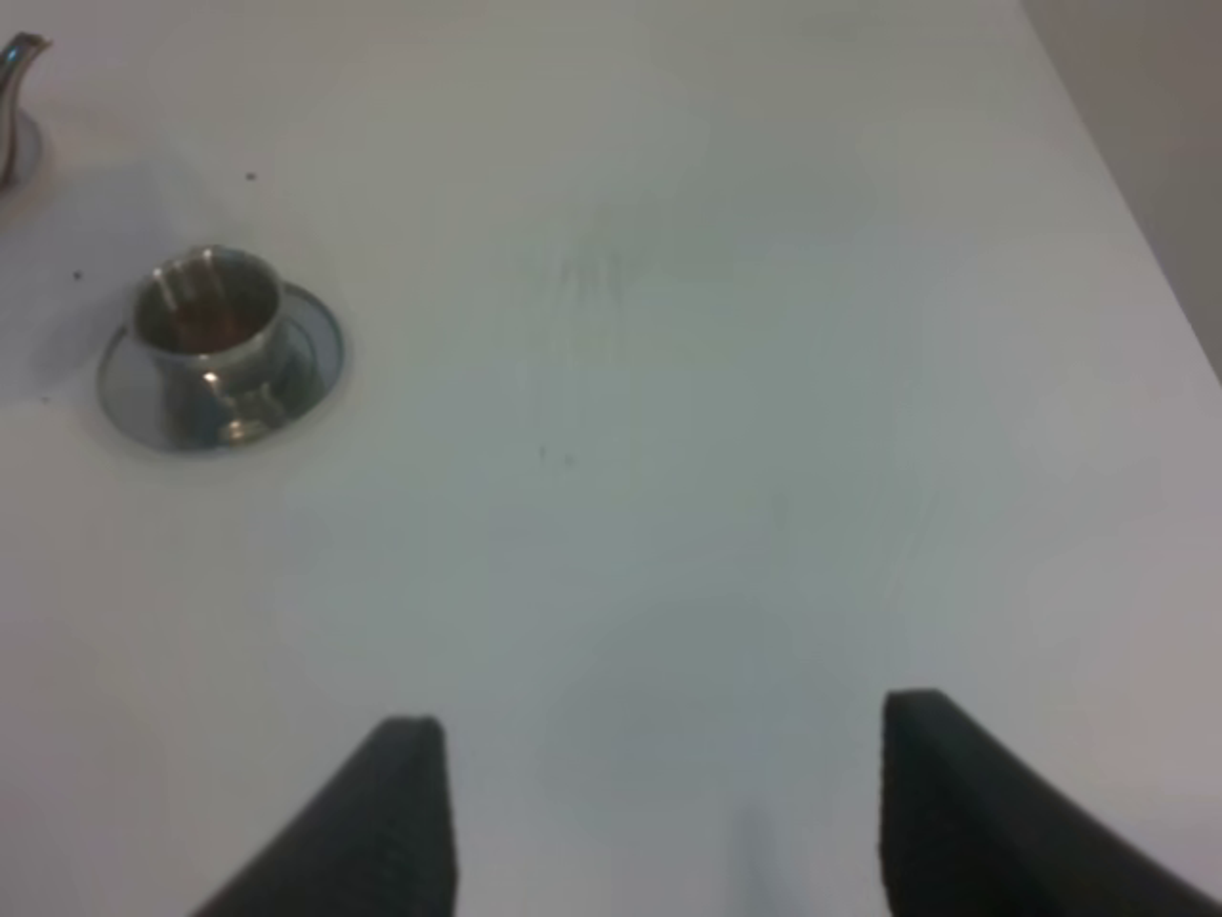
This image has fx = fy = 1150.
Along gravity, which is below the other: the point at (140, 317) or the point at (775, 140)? the point at (775, 140)
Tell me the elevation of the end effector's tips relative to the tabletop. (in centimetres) about 25 centimetres
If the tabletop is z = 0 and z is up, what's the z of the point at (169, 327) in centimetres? about 4 centimetres
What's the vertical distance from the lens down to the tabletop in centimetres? about 36 centimetres
